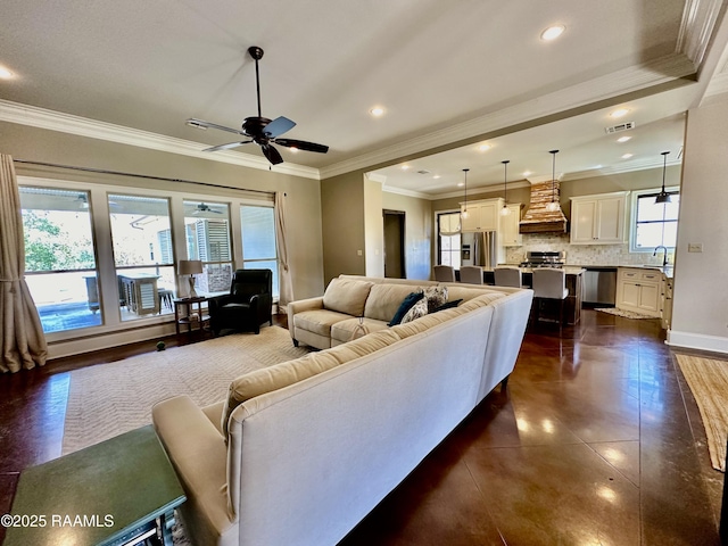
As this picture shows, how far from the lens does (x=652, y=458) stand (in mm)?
1773

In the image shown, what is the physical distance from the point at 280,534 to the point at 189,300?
4.16 metres

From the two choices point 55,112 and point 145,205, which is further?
point 145,205

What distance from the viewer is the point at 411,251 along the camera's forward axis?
8.30 metres

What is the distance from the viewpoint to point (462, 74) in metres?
2.92

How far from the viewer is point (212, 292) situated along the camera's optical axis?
514 cm

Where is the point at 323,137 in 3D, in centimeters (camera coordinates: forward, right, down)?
(448, -62, -207)

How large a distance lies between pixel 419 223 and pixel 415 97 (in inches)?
209

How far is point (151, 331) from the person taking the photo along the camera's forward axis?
4.43m

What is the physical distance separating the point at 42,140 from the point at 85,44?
1954mm

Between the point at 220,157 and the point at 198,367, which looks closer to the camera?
the point at 198,367

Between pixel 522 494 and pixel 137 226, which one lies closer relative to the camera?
pixel 522 494

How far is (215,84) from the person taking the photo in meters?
3.03

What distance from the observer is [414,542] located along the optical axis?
1315 millimetres

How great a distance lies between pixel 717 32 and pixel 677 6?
15.1 inches

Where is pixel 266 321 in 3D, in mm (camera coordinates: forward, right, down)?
(4891, -1618, 804)

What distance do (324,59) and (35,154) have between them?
3646 millimetres

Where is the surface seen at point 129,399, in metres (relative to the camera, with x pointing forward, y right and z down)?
(2.62, -2.09, 1.13)

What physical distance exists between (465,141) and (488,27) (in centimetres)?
200

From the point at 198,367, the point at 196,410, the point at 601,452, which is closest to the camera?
the point at 196,410

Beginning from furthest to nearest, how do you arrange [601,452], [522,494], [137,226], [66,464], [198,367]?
[137,226]
[198,367]
[601,452]
[522,494]
[66,464]

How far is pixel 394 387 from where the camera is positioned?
1201mm

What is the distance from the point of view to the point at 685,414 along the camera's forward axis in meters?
2.20
